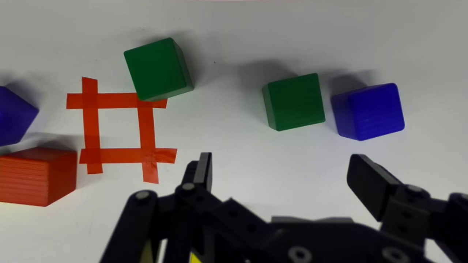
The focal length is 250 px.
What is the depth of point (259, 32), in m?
0.29
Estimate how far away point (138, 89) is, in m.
0.24
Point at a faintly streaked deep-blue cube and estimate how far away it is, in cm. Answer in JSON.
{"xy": [378, 111], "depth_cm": 24.7}
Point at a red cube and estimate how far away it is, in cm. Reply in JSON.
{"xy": [23, 179], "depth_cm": 25.3}
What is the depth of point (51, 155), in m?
0.27
